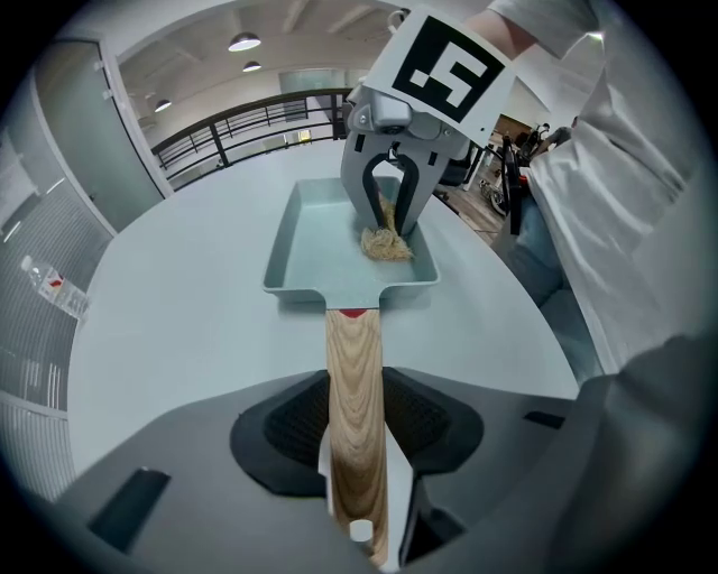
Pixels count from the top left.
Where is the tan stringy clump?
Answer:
In the pale green pan
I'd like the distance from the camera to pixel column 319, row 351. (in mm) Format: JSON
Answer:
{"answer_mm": 142}
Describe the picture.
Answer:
A gripper holds a pale green pan by its wooden handle over a white table, while a second gripper with a black-and-white marker holds a tan, stringy clump in the pan.
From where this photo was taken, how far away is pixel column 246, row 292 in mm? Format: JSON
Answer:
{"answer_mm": 170}
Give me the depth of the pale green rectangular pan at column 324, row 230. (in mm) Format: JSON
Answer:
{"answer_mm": 221}
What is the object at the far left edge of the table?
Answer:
It is a clear plastic bottle with a label.
